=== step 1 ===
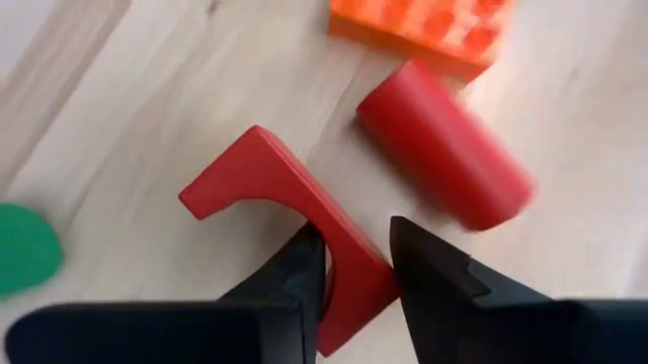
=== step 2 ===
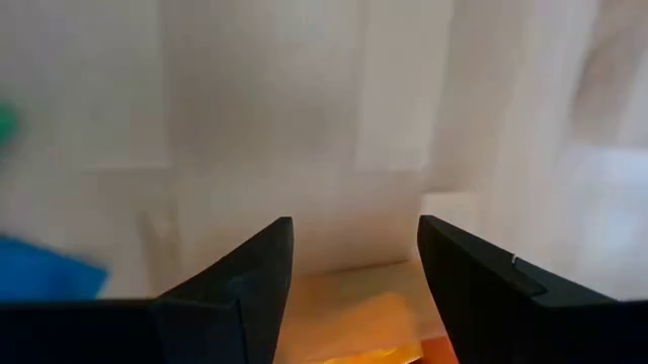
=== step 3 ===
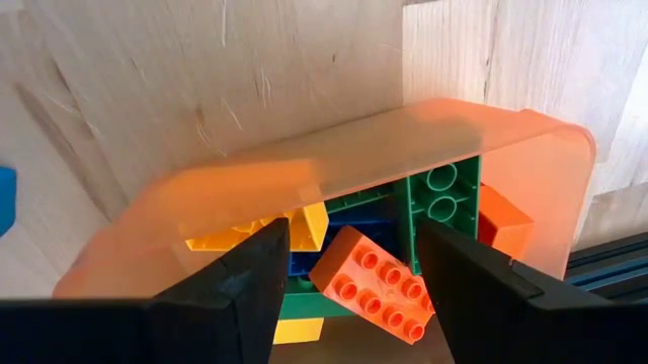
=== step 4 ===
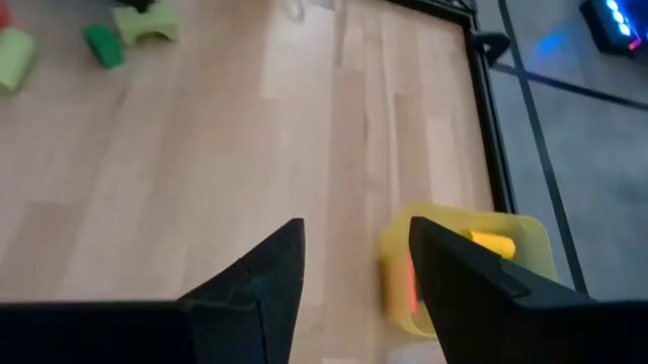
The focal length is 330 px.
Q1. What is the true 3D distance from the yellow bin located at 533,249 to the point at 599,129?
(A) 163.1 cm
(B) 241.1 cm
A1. (B) 241.1 cm

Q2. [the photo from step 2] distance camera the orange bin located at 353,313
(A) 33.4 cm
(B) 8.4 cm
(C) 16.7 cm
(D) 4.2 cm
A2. (C) 16.7 cm

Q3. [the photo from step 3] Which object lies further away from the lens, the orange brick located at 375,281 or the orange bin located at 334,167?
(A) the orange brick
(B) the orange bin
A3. (A) the orange brick

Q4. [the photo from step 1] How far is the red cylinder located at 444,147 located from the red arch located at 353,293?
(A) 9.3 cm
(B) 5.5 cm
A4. (B) 5.5 cm

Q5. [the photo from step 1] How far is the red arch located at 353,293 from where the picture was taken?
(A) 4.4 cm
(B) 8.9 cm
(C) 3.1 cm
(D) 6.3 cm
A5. (B) 8.9 cm

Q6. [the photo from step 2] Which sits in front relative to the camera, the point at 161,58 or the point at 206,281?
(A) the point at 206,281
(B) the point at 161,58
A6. (A) the point at 206,281

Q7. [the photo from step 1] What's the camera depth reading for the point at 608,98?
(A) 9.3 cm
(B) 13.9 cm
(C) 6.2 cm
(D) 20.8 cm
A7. (B) 13.9 cm

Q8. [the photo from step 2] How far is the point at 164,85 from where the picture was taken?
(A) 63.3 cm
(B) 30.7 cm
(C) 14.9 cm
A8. (C) 14.9 cm

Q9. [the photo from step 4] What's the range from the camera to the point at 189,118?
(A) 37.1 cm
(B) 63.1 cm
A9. (A) 37.1 cm

